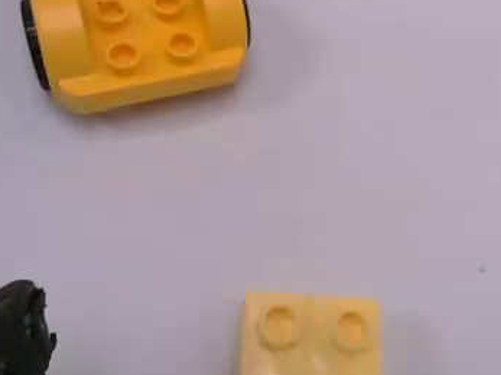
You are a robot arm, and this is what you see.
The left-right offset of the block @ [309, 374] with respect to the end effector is 0.2 cm left.
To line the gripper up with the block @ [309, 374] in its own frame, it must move 3.3 cm down.
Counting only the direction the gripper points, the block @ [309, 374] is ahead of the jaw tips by 1.4 cm.
